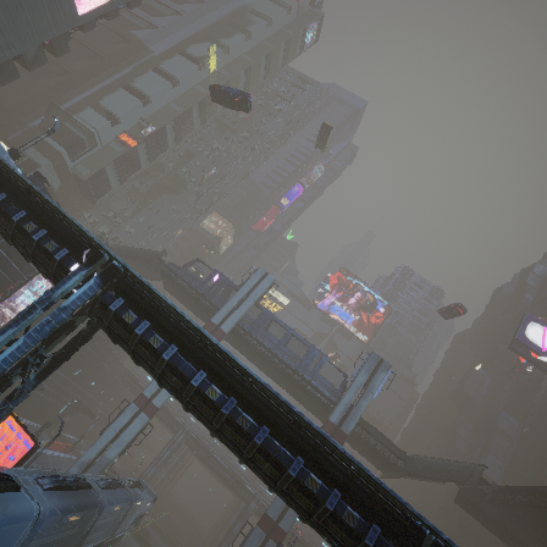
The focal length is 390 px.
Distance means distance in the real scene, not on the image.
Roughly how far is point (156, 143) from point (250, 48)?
2662cm

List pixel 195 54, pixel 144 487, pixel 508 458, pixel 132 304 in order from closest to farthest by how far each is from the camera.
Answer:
pixel 132 304 < pixel 144 487 < pixel 195 54 < pixel 508 458

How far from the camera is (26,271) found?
1148 inches

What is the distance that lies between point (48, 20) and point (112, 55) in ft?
110

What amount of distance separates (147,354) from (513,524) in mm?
38564

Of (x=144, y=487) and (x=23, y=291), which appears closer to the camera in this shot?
(x=23, y=291)

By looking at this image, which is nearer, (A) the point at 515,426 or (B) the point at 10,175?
(B) the point at 10,175

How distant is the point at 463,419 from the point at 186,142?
78.2 m

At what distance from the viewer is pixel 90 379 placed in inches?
2045

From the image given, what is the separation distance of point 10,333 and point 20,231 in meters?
4.51

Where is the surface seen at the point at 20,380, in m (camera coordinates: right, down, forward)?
(-23.73, 9.89, 35.09)

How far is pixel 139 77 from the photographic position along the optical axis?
5715 centimetres

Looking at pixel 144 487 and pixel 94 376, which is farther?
pixel 94 376

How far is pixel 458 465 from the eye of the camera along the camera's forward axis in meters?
37.4

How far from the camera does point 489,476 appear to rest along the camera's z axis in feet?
212

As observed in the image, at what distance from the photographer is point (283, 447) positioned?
1299 cm

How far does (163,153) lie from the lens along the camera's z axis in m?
62.0

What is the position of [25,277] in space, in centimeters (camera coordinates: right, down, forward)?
(-1978, 30, 2945)

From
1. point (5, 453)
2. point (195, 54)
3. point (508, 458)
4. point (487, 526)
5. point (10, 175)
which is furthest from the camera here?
point (508, 458)

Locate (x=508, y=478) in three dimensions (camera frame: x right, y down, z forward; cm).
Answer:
(3514, 3075, 6413)

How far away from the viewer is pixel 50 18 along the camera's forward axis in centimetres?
2939

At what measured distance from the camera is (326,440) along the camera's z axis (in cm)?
1251

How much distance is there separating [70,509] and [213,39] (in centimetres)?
6918
